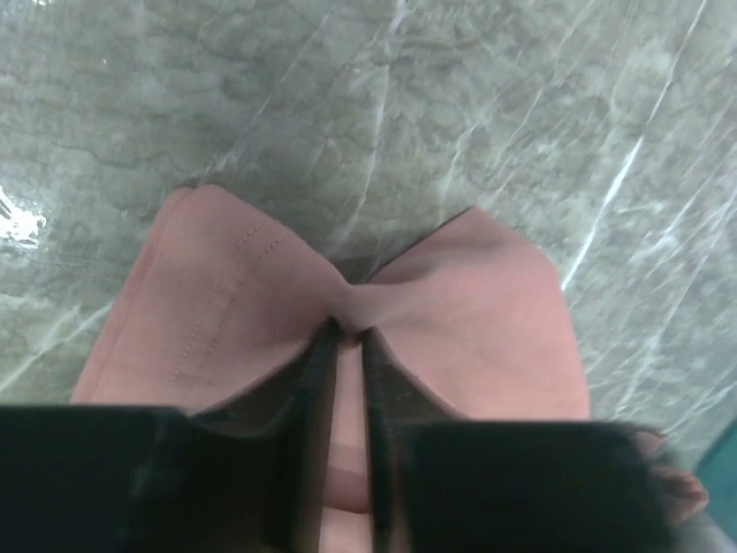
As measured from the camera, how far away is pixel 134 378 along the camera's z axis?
143mm

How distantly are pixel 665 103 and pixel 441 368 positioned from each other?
15.1cm

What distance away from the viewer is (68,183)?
0.12m

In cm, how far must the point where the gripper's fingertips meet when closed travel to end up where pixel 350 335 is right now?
1.0

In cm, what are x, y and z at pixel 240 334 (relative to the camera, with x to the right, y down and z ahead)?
(-4.2, 1.8, 14.9)

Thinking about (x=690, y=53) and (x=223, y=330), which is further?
(x=690, y=53)

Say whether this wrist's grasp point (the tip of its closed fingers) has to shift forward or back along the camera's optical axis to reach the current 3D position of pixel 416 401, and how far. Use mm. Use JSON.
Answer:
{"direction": "back", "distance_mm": 66}

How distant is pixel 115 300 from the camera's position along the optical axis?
0.439ft

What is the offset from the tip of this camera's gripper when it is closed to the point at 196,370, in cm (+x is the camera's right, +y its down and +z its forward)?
(-5.1, 1.3, 0.0)

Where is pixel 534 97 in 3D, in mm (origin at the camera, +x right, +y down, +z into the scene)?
(62, -67, 165)

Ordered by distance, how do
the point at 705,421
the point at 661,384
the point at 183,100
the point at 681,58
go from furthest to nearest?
the point at 705,421 → the point at 661,384 → the point at 681,58 → the point at 183,100

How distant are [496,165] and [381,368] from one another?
10.4cm

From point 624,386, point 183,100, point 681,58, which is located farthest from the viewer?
point 624,386

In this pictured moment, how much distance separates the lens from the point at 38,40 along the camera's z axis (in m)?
0.10

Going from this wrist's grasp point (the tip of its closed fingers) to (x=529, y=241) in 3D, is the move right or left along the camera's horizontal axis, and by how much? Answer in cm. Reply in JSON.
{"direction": "right", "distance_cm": 7.3}

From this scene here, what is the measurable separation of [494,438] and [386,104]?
129mm

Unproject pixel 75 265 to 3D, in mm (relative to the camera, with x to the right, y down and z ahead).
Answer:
(-82, -4, 125)

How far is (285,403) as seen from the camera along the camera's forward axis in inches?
3.24

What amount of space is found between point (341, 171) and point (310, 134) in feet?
0.05

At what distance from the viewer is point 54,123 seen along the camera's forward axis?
0.359 ft

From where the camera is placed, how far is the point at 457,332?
0.18 m

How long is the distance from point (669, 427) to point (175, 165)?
1.315 ft

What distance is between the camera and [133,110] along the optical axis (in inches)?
4.53

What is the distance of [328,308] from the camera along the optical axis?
15.3 centimetres

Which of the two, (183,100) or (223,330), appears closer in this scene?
(183,100)

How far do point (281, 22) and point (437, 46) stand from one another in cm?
5.0
